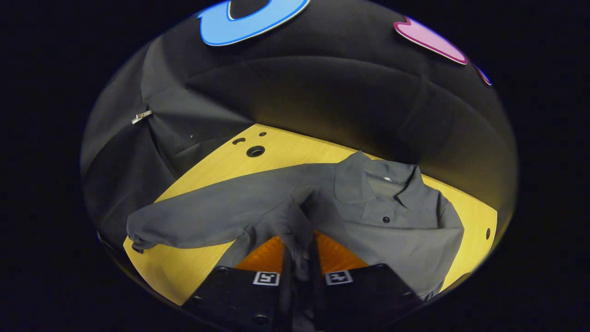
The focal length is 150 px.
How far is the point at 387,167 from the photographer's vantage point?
16.8 centimetres

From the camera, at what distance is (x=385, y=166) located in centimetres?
17.0
